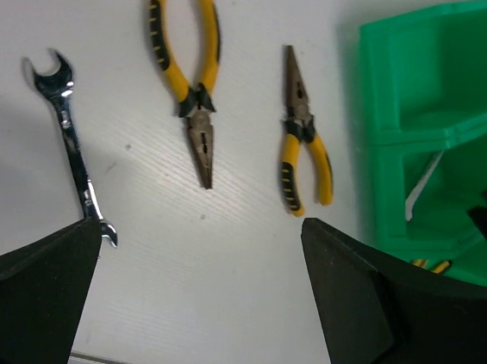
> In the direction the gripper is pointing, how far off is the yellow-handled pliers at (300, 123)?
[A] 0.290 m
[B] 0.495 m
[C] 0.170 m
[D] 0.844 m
[C] 0.170 m
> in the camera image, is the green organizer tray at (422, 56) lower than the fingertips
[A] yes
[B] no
[B] no
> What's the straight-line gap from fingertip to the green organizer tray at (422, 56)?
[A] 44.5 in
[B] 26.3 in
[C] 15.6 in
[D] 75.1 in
[C] 15.6 in
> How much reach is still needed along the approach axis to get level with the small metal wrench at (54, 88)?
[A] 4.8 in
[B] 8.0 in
[A] 4.8 in
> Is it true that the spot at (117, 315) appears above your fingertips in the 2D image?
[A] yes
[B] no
[B] no
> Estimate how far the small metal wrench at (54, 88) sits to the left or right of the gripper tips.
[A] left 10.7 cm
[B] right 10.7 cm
[A] left 10.7 cm
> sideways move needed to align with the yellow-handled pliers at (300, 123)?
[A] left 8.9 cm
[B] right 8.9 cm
[B] right 8.9 cm
